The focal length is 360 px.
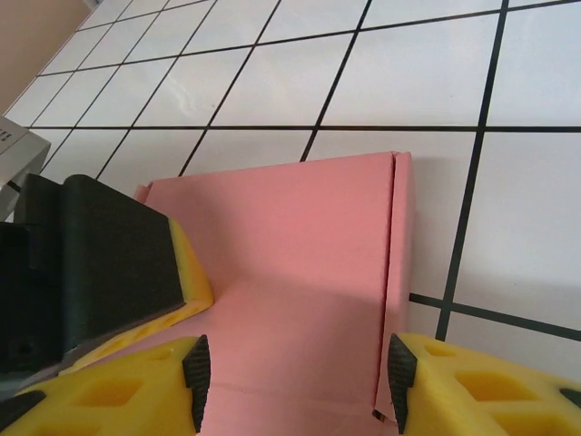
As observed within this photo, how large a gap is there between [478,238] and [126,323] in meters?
0.149

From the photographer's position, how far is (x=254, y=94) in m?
0.291

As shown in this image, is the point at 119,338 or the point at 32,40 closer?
the point at 119,338

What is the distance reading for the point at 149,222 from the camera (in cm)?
12.8

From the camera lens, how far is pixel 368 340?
120 millimetres

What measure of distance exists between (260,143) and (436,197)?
129mm

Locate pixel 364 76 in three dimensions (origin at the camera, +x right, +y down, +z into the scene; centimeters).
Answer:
(5.2, -10.1, 24.9)

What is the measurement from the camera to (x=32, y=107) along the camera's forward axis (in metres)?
0.474

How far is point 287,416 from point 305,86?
22.5 centimetres

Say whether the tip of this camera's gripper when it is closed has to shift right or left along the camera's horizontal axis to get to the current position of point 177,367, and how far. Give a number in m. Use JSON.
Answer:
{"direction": "left", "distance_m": 0.025}

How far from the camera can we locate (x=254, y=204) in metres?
0.170

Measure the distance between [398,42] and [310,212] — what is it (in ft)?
0.564

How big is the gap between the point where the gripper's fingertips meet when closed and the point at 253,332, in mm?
50

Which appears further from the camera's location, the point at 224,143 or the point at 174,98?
the point at 174,98

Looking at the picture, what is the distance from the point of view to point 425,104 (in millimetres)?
216

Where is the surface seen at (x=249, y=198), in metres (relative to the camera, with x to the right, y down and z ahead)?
(-0.020, -0.011, 0.174)

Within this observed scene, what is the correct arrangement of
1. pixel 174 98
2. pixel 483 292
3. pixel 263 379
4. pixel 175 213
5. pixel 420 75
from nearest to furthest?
pixel 263 379
pixel 483 292
pixel 175 213
pixel 420 75
pixel 174 98

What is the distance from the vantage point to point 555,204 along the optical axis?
158mm

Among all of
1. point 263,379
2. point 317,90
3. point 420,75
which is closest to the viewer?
point 263,379

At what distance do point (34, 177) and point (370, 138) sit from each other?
0.173 metres

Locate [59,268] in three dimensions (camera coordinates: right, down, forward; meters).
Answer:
(-0.067, 0.013, 0.103)

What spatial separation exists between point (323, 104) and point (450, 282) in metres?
0.150

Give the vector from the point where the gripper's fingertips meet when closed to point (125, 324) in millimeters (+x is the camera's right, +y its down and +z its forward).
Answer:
(-48, -5, 7)

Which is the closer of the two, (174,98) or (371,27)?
(371,27)

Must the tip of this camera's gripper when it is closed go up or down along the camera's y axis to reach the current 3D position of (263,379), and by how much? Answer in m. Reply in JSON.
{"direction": "down", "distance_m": 0.023}

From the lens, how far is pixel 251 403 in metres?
0.128

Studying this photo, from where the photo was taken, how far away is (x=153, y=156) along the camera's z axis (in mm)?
302
